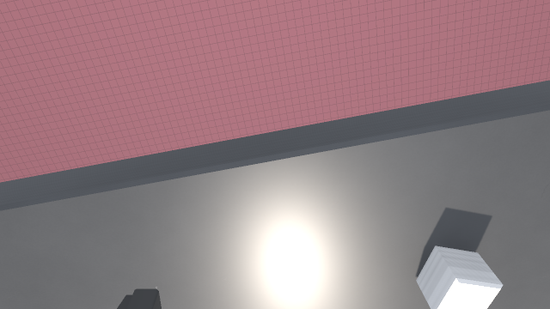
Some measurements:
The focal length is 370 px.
Which one is less deep in the scene, the point at (37, 32) or the point at (472, 166)?
Answer: the point at (472, 166)
Depth estimate for the point at (15, 146), please. No need to be exact. Spell it out.
Answer: one thousand one hundred sixty-four millimetres
How far apart, point to point, are the point at (465, 168) and the point at (240, 146)? No need to be exact. Spell it out.
Answer: one hundred eight millimetres
camera-to-point at (17, 15) minus camera-to-point at (240, 146)? No need to be exact. Spell it out.
Answer: eight hundred thirteen millimetres
Estimate depth: the cube at (457, 280). No need to be exact. Spell it out.
Answer: one hundred seventy-one millimetres
please estimate depth for the point at (457, 278)
No need to be exact. Spell it out.
Answer: one hundred seventy-one millimetres
